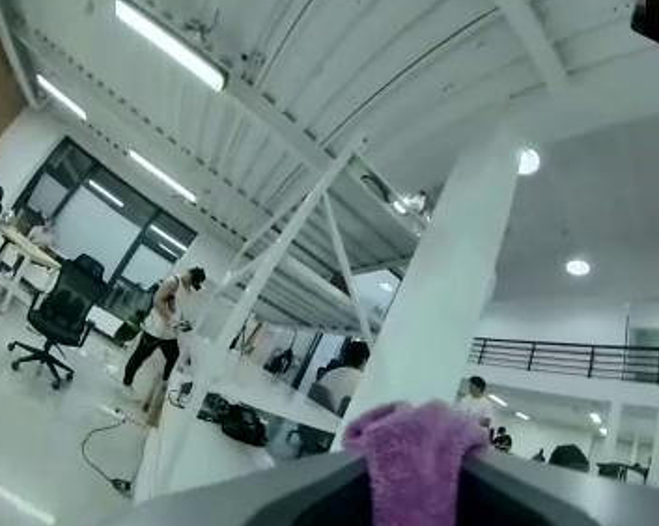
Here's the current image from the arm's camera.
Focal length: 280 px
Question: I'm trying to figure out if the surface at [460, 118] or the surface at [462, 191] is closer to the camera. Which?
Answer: The surface at [462, 191] is nearer the lens.

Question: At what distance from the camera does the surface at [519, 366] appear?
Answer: It's roughly 4.80 m from the lens.

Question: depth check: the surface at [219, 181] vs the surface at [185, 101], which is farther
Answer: The surface at [219, 181] is deeper.

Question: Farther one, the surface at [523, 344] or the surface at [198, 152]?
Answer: The surface at [523, 344] is further.

